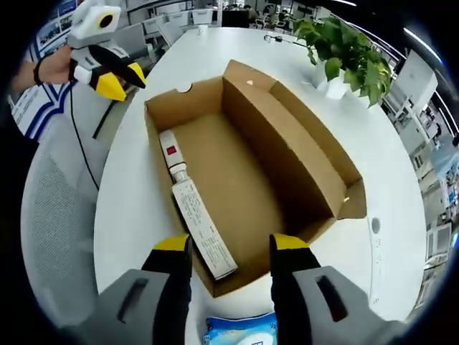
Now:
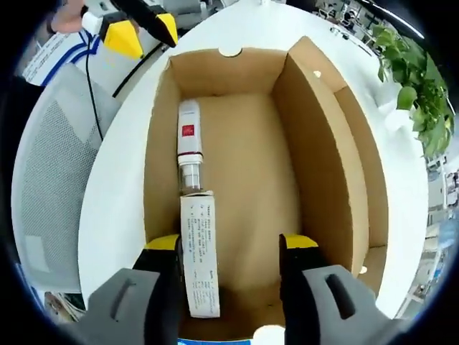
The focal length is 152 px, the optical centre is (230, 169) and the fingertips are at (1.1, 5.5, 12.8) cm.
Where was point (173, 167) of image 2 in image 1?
[168, 175]
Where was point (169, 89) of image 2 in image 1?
[151, 126]
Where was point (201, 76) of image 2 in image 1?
[169, 111]
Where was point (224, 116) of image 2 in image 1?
[192, 136]
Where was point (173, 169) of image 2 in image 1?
[169, 177]
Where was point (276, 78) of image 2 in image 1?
[221, 98]
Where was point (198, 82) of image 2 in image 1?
[168, 117]
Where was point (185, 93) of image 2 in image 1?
[160, 127]
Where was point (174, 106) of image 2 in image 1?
[156, 136]
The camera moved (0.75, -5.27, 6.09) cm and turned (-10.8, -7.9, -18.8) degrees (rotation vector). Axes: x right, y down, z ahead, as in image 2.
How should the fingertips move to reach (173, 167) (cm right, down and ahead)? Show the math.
In image 1: (168, 175)
Lens distortion: small
Without the rotation = (168, 175) rotated by (10.8, 7.9, 18.8) degrees = (196, 130)
Shift in y = 130 − 167 = -37 px
Pixels from centre = 130 − 169 = -39 px
Depth = (focal length × move down − pixels from centre × move ahead) / shift = (152 × (-5.27) − (-39) × 6.09) / (-37) = (-801.04 − (-237.51)) / (-37) = -563.53 / (-37) = 15.2 cm
Right of the camera ≈ -5.9 cm
Down from the camera ≈ -0.3 cm
Offset = (right, down, depth) − fingertips = (-5.9, -0.3, 15.2) − (1.1, 5.5, 12.8) = (-7.0, -5.8, 2.4) cm
Is that point where the fingertips would close? no
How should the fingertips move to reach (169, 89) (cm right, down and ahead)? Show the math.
In image 1: (151, 126)
Lens distortion: too large to triangulate
Depth by eye ≈ 14.5 cm
Right of the camera ≈ -6.9 cm
Down from the camera ≈ -9.1 cm
Offset = (right, down, depth) − fingertips = (-6.9, -9.1, 14.5) − (1.1, 5.5, 12.8) = (-8.0, -14.6, 1.7) cm
Is that point where the fingertips would close? no
